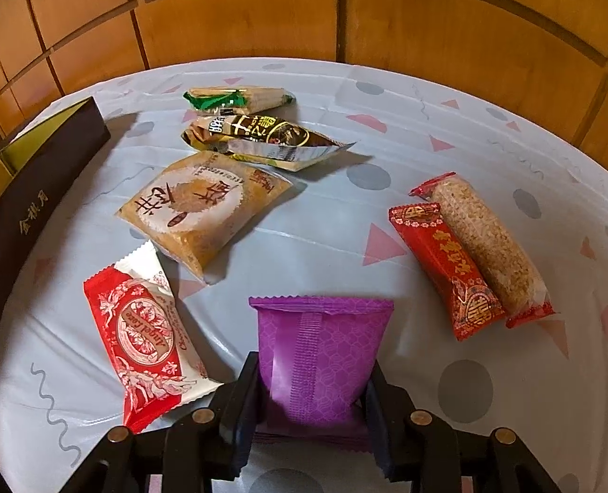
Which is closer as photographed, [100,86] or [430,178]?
[430,178]

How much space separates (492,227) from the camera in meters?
0.138

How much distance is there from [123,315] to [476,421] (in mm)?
171

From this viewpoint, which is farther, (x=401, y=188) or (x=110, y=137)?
(x=110, y=137)

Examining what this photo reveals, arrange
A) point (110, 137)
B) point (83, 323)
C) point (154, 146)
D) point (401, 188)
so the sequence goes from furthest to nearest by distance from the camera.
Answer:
1. point (110, 137)
2. point (154, 146)
3. point (401, 188)
4. point (83, 323)

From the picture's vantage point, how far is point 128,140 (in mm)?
236

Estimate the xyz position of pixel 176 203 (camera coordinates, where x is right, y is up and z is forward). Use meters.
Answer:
(-0.067, 0.025, 0.143)

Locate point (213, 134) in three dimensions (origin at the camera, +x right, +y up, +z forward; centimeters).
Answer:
(-5.8, 7.4, 17.3)

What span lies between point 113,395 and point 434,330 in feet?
0.527

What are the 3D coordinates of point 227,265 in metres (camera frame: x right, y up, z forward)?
(-0.040, -0.009, 0.148)

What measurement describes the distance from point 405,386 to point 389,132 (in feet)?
0.651

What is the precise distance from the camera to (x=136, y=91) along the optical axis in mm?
330

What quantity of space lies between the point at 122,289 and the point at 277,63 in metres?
0.348

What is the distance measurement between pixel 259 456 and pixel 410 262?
0.122 m

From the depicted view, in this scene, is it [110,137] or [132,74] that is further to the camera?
[132,74]

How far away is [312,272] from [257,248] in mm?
33

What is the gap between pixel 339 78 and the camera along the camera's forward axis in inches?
11.72

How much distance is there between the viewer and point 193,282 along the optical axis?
142mm

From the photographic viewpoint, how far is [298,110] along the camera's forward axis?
24.6cm

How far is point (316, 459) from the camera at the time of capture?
0.092 meters

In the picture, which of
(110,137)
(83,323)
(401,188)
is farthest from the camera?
(110,137)

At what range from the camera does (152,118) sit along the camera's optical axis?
258mm

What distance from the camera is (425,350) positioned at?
12.0 centimetres
